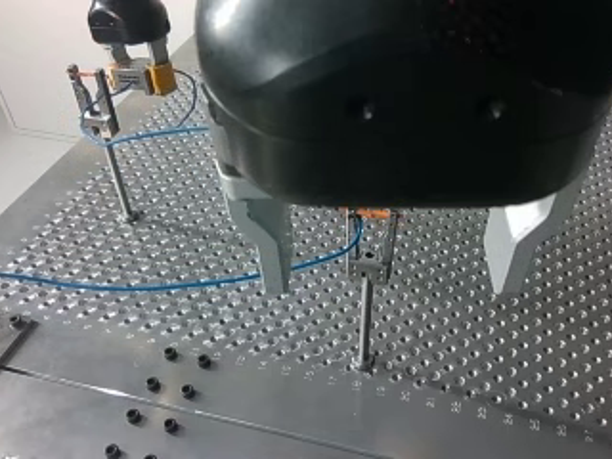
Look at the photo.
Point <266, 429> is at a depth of 439 mm.
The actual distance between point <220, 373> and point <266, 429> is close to 65 mm.
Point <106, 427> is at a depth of 445 mm.
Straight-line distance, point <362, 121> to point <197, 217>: 565 mm.
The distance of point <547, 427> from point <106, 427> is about 334 mm.
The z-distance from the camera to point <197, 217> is 633 mm.
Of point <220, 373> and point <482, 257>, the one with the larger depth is point <482, 257>.
